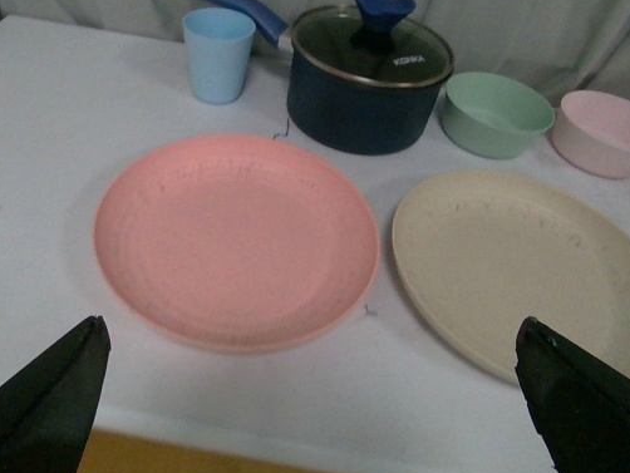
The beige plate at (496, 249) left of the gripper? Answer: nope
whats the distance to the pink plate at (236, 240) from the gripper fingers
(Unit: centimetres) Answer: 31.6 centimetres
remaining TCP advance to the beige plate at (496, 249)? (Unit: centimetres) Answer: 28.8 centimetres
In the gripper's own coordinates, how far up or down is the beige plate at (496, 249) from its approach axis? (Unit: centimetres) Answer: down by 17.6 centimetres
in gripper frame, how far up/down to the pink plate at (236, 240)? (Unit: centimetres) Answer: down by 15.7 centimetres
